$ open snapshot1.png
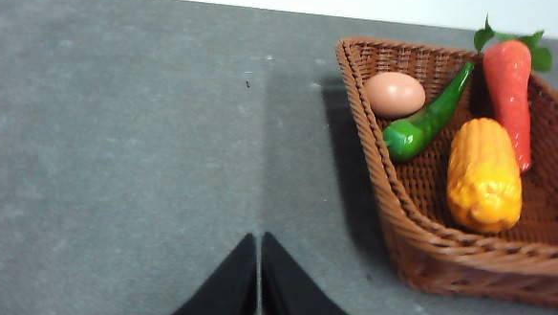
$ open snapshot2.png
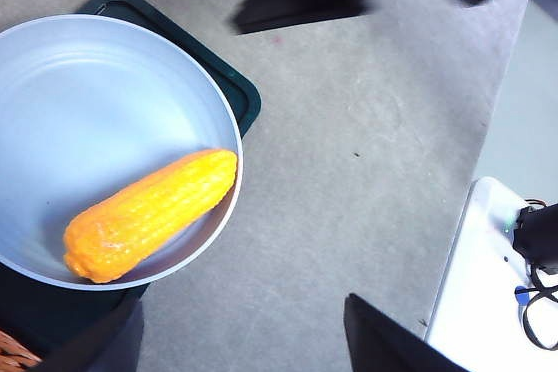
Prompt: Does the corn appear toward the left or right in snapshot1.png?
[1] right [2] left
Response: 1

